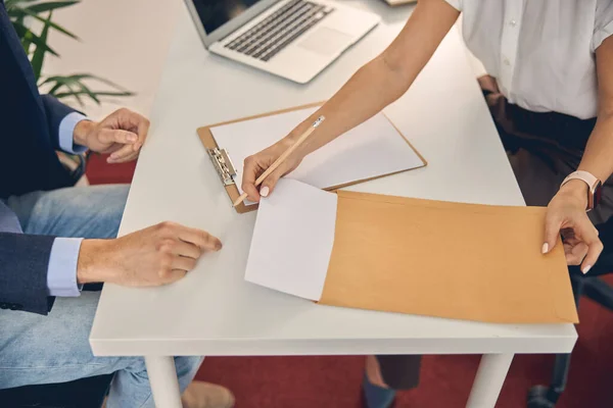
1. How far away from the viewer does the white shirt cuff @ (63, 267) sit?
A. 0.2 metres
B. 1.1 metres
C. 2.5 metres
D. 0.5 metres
B.
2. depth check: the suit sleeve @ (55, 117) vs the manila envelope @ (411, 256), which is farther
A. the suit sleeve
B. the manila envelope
A.
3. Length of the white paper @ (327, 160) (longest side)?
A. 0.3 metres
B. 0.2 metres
A.
